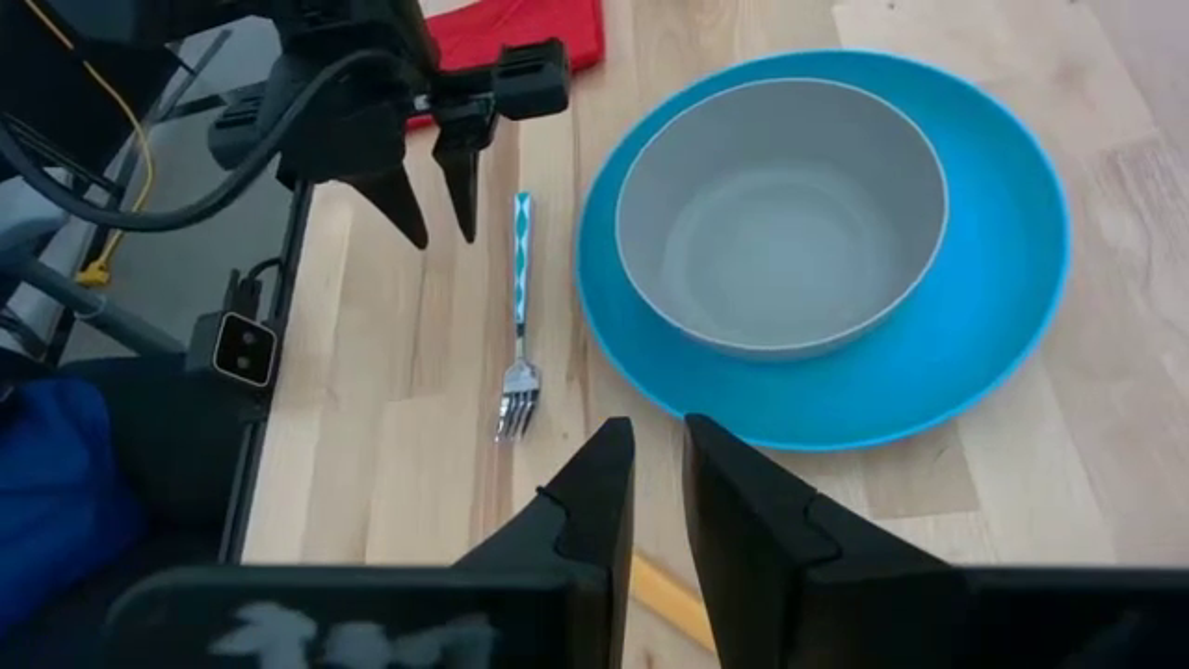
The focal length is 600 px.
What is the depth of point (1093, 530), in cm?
26.1
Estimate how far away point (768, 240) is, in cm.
35.1
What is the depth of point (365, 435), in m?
0.38
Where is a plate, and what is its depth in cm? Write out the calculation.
Pixel: (857, 398)
Opposite edges: (576, 250), (1069, 250)
Apparent size = 1069 - 576 = 493 px
Physical size ≈ 24.5 cm
Distance = focal length · physical size / apparent size = 600 · 24.5 / 493 = 29.8 cm
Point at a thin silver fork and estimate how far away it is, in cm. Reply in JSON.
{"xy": [522, 378], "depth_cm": 36.5}
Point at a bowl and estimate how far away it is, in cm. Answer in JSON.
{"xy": [783, 207], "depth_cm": 35.6}
